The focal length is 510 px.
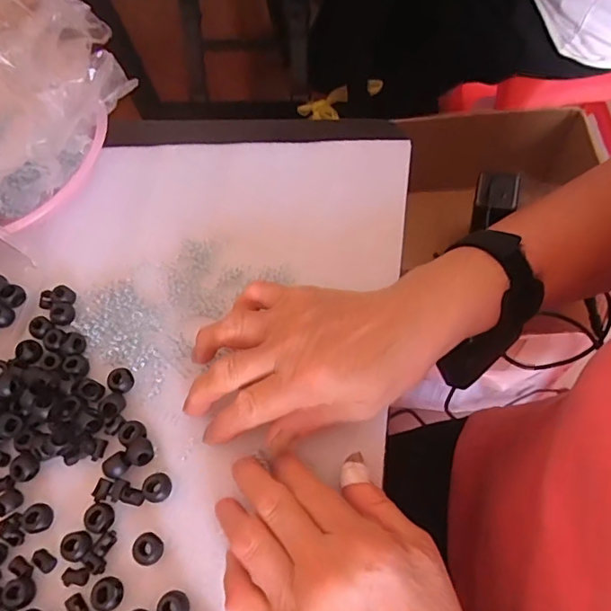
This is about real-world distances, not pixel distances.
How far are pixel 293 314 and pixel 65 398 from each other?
17.4 cm

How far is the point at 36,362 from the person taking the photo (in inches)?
14.68

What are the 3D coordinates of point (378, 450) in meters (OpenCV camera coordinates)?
(0.046, 0.092, 0.322)

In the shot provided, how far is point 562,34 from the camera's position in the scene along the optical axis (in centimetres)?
74.1

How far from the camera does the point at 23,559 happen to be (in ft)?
1.027

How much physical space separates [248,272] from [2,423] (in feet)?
0.636

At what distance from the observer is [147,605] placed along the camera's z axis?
0.296 m

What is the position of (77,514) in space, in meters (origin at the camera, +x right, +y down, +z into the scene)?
(-0.142, 0.130, 0.318)

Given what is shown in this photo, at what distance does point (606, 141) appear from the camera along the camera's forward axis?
0.957 m

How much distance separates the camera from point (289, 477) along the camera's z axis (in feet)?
0.963

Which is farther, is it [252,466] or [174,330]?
[174,330]

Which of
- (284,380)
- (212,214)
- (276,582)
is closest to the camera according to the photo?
(276,582)

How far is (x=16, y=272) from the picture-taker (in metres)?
0.406

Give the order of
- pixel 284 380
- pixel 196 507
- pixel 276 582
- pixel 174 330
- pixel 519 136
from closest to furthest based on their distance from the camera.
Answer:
pixel 276 582, pixel 284 380, pixel 196 507, pixel 174 330, pixel 519 136

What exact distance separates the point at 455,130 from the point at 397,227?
13.63 inches

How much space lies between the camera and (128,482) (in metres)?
0.326

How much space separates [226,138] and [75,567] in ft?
1.111

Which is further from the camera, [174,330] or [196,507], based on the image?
[174,330]

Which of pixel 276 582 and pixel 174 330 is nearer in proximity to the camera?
pixel 276 582

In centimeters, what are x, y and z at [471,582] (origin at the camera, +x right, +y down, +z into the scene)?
(12.6, 21.1, 38.8)

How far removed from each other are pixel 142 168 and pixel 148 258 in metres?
0.092

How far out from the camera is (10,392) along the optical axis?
350mm

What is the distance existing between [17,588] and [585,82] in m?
1.019
